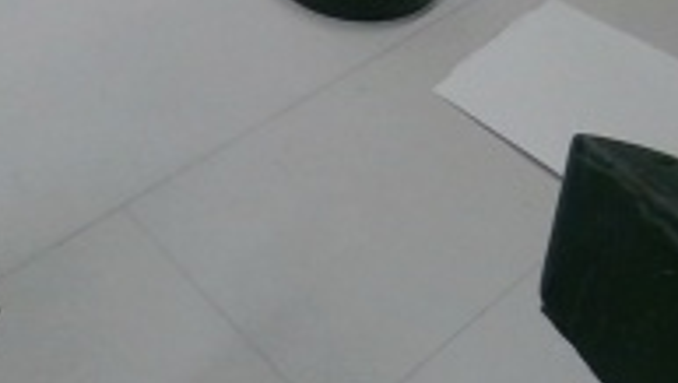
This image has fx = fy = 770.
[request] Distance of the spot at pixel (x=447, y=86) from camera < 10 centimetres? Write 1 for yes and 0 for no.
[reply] 0
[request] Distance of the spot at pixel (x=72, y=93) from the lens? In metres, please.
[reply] 0.246 metres or so.
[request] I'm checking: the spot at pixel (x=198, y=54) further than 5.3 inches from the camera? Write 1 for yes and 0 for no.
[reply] 1
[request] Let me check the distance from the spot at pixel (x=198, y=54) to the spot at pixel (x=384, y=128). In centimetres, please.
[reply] Around 7.0 centimetres, point to point.
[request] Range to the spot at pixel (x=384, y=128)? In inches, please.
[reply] 10.2 inches, roughly.
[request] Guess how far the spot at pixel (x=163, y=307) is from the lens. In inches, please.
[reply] The camera is 7.9 inches from the spot at pixel (x=163, y=307).
